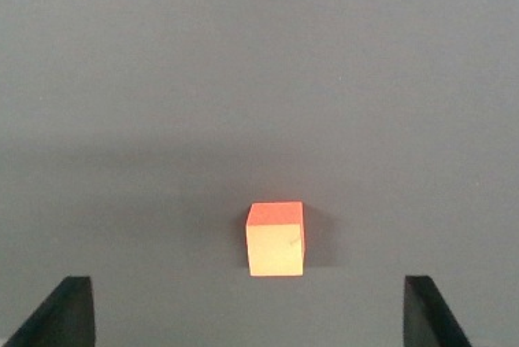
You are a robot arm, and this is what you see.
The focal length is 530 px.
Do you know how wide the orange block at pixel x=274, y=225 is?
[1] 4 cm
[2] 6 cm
2
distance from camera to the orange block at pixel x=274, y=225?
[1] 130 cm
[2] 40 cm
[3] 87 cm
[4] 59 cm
4
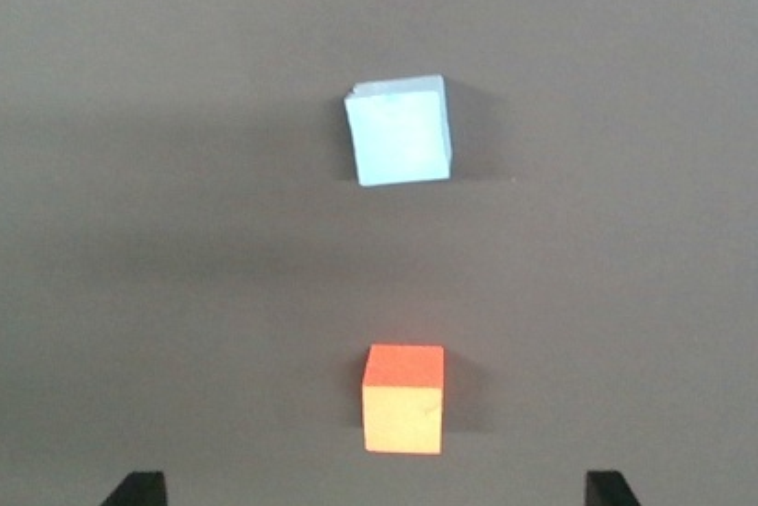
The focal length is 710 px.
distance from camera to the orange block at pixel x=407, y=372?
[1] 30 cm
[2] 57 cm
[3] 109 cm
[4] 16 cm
2
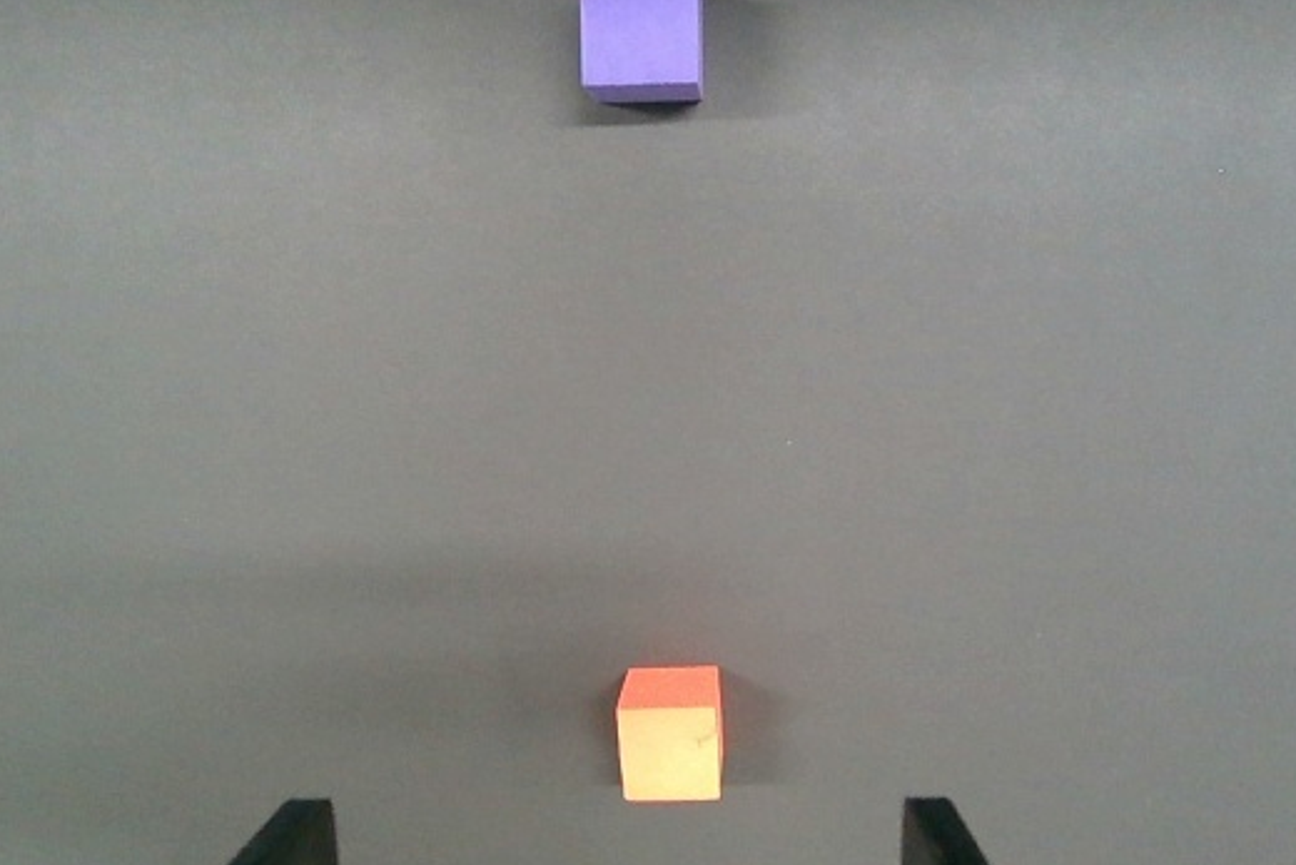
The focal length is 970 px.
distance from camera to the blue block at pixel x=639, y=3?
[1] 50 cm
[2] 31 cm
1
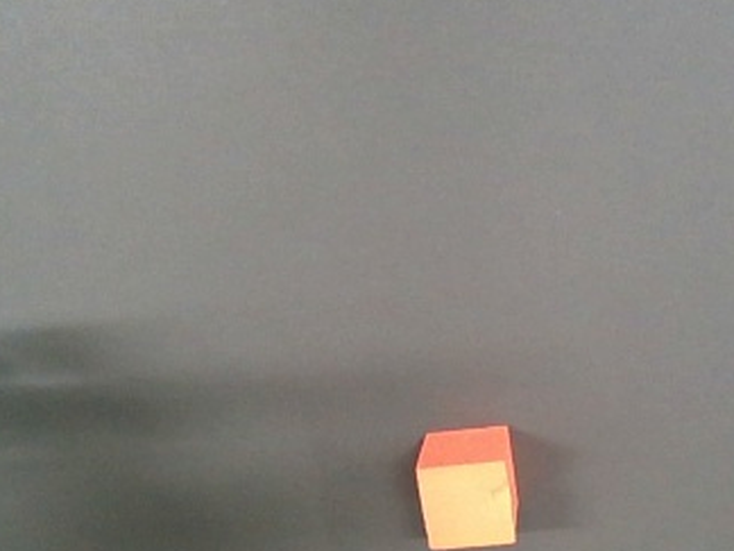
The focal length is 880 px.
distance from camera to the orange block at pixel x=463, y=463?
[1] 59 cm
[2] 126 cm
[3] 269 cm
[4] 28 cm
1
